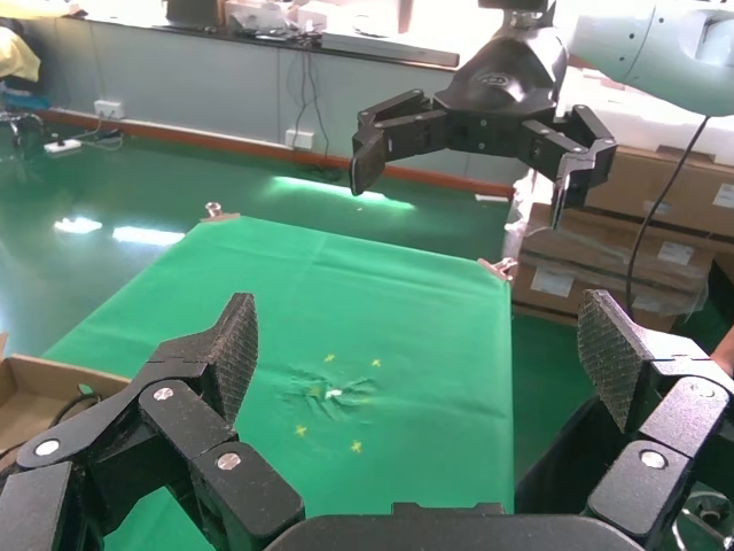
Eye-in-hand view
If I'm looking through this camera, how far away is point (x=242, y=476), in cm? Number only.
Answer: 8.3
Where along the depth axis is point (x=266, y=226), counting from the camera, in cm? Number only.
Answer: 99.8
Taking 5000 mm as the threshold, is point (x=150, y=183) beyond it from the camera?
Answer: no
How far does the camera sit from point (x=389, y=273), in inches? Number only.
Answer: 34.5
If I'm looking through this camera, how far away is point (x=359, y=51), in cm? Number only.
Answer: 277.4
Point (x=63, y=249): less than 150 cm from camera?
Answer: no
